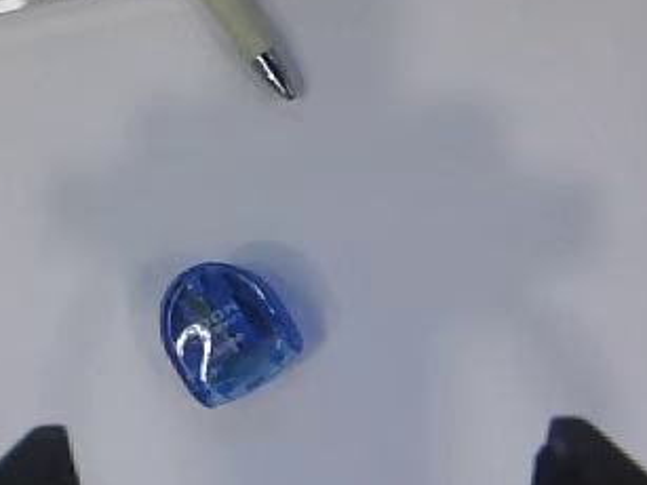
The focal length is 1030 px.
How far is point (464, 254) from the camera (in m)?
0.310
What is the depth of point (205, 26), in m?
0.334
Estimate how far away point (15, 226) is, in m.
0.339
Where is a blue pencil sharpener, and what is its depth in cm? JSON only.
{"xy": [230, 336], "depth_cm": 30.4}
